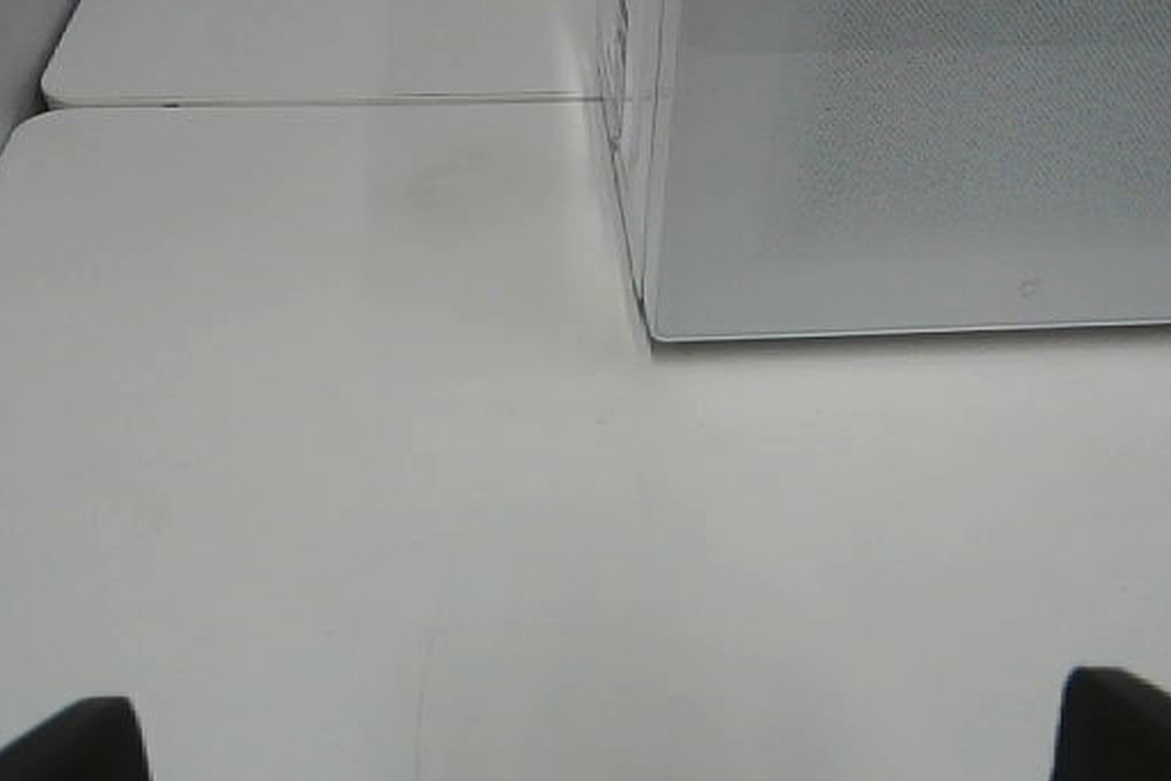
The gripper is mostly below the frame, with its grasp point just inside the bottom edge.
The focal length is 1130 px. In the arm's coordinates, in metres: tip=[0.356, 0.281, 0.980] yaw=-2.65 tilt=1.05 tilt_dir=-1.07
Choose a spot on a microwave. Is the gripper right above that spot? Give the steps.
Microwave: pixel (961, 168)
Spot straight below the gripper: below the picture
Offset right in the picture ≈ 0.156 m
Offset up in the picture ≈ 0.347 m
Picture right, in the arm's axes = (cos(yaw), sin(yaw)) = (cos(-2.65), sin(-2.65)) = (-0.882, -0.472)
Picture up, in the arm's axes = (-sin(yaw), cos(yaw)) = (0.472, -0.882)
Move = offset right · picture right + offset up · picture up = 0.156 · (-0.882, -0.472) + 0.347 · (0.472, -0.882) = (0.026, -0.380) m
Goal = tip + move = (0.356, 0.281) + (0.026, -0.380) = (0.382, -0.099) m
Length of the move = √(0.026² + (-0.380)²) = 0.381 m
Lined up (within 0.02 m)? 0.381 ≥ 0.02, so no
